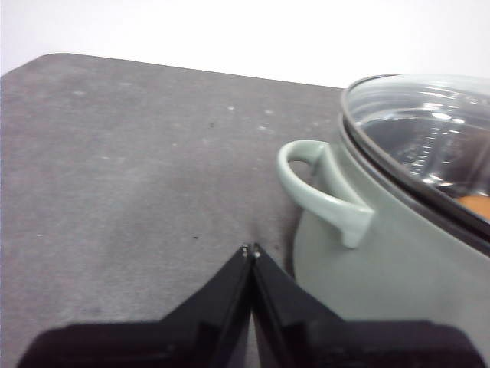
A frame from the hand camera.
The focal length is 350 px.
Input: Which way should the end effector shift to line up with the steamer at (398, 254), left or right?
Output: right
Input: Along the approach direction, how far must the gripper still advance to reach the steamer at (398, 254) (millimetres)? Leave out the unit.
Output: 28
